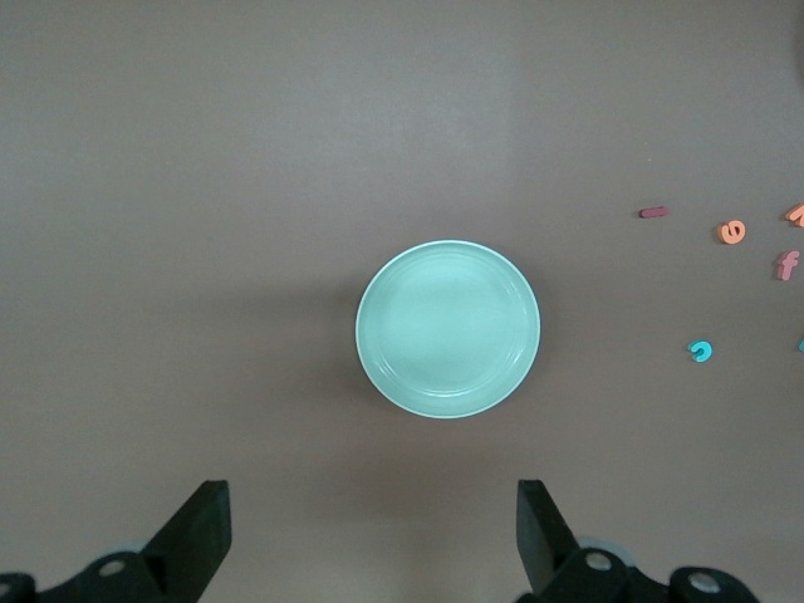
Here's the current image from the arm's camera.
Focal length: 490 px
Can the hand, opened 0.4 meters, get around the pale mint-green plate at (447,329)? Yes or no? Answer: yes
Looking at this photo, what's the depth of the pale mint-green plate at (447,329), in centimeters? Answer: 53.8
